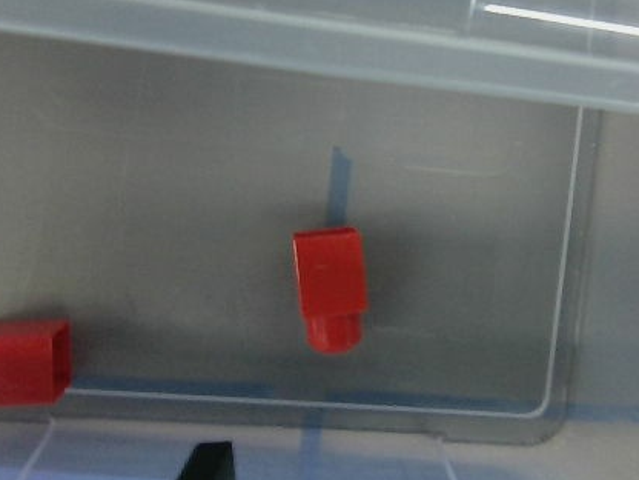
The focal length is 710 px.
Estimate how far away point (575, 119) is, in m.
0.384
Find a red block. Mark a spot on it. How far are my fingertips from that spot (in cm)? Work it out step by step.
Where the fingertips would meet: pixel (455, 449), depth ≈ 16.0 cm
Red block: pixel (329, 263), depth ≈ 32.8 cm
Forward = object depth - fingertip depth = 32.8 - 16.0 = 16.8 cm
Right of the fingertips ≈ -4.6 cm
Down from the fingertips ≈ -2.4 cm
Total distance = sqrt(forward^2 + right^2 + down^2) = sqrt(16.8^2 + (-4.6)^2 + (-2.4)^2) = 17.6 cm
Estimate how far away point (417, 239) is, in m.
0.370
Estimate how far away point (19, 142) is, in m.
0.334
